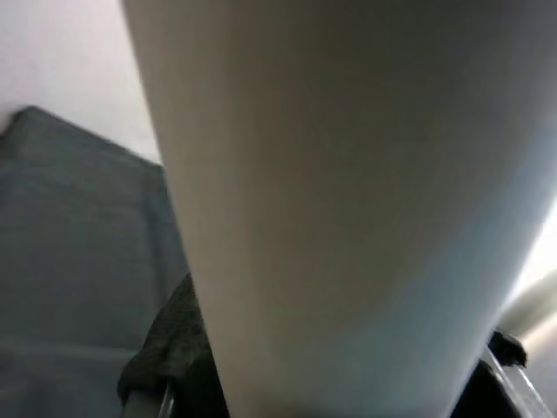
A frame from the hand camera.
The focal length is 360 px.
1. Camera-to-point at column 186, row 154 range?
56 mm
2. What is the distance between the camera and the point at column 322, row 332?
59 mm
3. Compare the point at column 183, row 338 with the point at column 149, row 253: which one is closer to the camera?
the point at column 183, row 338
4. What is the depth value of the point at column 238, row 266?
58 mm
5. What depth would a depth sensor at the camera report for the point at column 357, row 242?
51 mm
6. Are the camera and the point at column 446, row 264 less than 30 mm apart? (yes/no)
no
